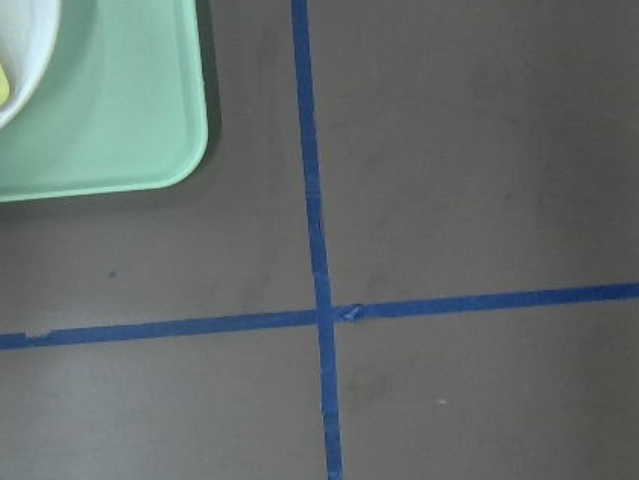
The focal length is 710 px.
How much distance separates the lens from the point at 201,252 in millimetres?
447

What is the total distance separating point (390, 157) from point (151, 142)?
15.1cm

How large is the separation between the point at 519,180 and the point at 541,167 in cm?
1.6

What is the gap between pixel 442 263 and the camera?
0.455m

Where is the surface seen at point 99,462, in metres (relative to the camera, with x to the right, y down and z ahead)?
(-0.142, 0.144, 0.447)

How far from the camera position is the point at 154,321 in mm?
447

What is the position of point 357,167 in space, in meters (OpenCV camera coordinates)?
(0.024, -0.046, 0.451)

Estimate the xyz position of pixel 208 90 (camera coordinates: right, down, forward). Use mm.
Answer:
(-69, -93, 445)

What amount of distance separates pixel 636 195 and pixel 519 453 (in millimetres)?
185

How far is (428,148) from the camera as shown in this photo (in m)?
0.453

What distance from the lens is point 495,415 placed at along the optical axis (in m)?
0.459

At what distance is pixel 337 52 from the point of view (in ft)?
1.472

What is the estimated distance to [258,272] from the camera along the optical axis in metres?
0.449

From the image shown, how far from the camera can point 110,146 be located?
0.442 m

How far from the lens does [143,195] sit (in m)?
0.445

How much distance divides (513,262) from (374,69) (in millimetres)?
152

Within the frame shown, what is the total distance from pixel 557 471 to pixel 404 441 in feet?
0.346

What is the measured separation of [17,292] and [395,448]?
262 millimetres
